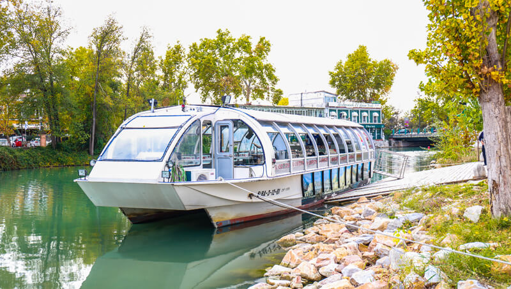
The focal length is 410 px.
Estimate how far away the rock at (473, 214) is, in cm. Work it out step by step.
Edge pixels: (477, 205), (472, 222)
Real size ≈ 30.1 cm
Size in pixels = √((477 − 472)² + (222 − 205)²) = 18 px
Distance = focal length × real size / size in pixels = 410 × 30.1 / 18 = 685.6 cm
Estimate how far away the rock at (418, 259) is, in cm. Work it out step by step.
Edge pixels: (402, 257), (430, 259)
Real size ≈ 38.4 cm
Size in pixels = √((430 − 402)² + (259 − 257)²) = 28 px
Distance = focal length × real size / size in pixels = 410 × 38.4 / 28 = 562.3 cm
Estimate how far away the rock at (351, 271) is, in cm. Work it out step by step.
Edge pixels: (342, 275), (357, 266)
Real size ≈ 27.2 cm
Size in pixels = √((357 − 342)² + (275 − 266)²) = 17 px
Distance = focal length × real size / size in pixels = 410 × 27.2 / 17 = 656.0 cm
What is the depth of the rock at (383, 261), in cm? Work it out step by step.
Edge pixels: (375, 262), (390, 262)
Real size ≈ 23.1 cm
Size in pixels = 390 − 375 = 15 px
Distance = focal length × real size / size in pixels = 410 × 23.1 / 15 = 631.4 cm
